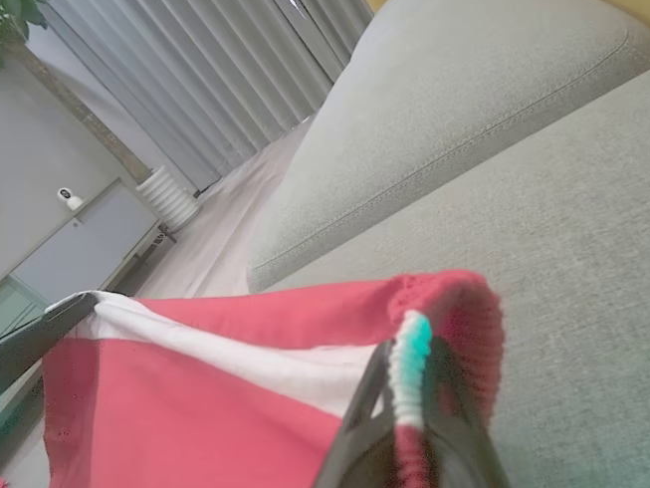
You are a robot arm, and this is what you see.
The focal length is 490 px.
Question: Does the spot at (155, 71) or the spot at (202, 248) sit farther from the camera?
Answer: the spot at (155, 71)

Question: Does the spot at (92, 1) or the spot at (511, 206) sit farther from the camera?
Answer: the spot at (92, 1)

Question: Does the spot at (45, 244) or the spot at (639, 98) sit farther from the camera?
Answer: the spot at (45, 244)

